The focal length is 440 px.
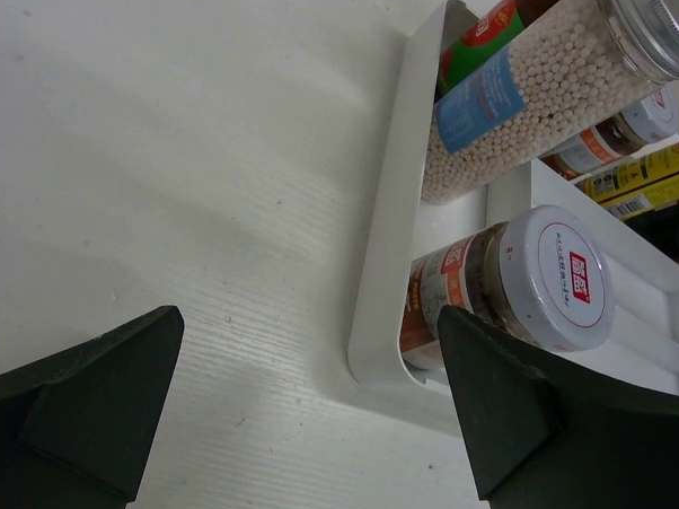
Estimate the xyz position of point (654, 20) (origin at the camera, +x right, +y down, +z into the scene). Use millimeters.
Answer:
(119, -88, 173)

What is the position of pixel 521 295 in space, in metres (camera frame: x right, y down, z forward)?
(0.069, 0.016, 0.169)

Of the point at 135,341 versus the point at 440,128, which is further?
the point at 440,128

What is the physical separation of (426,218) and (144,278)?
0.580 ft

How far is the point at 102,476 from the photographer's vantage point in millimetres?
96

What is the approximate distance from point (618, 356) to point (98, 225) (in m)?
0.387

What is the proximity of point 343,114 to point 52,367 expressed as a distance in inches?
8.97

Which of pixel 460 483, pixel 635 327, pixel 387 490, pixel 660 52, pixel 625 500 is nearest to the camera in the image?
pixel 625 500

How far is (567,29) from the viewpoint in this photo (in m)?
0.194

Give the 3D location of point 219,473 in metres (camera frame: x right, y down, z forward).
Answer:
(-0.050, 0.091, 0.178)

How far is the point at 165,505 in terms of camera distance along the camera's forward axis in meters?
0.164

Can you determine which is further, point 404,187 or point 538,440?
point 404,187

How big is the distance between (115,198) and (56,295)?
0.159 ft

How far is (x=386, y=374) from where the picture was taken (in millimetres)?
201

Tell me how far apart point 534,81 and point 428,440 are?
0.189 meters

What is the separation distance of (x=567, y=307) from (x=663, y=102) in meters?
0.217

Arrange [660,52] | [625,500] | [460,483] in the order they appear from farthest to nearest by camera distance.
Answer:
1. [460,483]
2. [660,52]
3. [625,500]

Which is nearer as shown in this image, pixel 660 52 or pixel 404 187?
pixel 660 52

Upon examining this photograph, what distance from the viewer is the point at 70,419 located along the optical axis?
8.5cm

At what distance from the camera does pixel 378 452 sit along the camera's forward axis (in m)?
0.220

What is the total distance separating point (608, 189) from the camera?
364 mm

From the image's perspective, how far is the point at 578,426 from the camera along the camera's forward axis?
0.225 feet

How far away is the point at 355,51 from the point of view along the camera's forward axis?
0.993 ft
